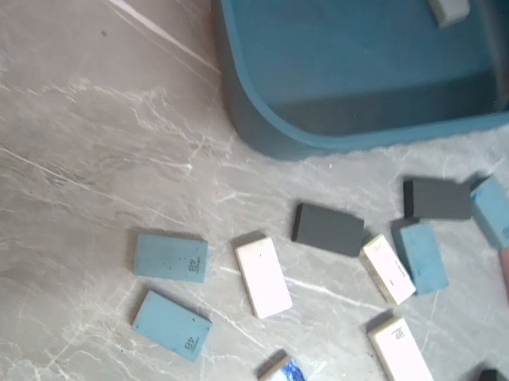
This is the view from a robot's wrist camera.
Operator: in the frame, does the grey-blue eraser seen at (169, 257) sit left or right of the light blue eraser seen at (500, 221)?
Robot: left
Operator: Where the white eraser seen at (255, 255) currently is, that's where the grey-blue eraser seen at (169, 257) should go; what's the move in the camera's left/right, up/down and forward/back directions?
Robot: right: 54 mm, up: 1 mm, forward: 6 mm
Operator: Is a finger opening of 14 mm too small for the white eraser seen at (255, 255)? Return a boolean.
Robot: true
